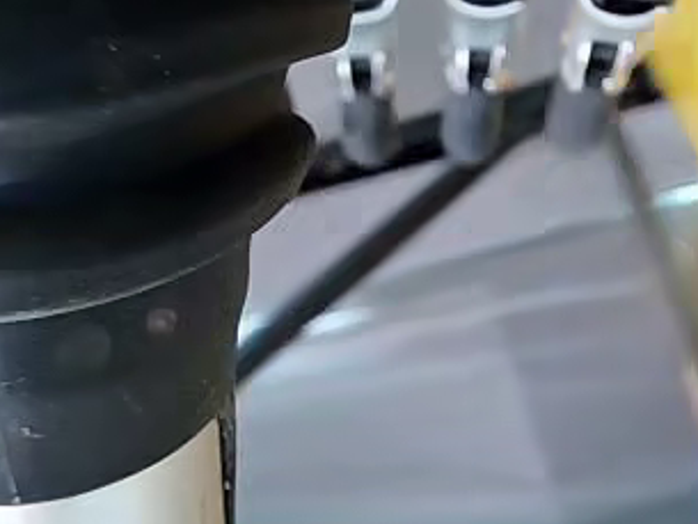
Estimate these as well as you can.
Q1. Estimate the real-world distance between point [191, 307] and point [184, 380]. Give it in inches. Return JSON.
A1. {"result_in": 0.4}

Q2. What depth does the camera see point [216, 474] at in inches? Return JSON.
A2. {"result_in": 3.5}

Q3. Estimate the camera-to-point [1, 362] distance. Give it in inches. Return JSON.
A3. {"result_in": 2.6}

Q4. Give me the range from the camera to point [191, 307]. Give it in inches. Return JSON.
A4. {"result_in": 2.8}

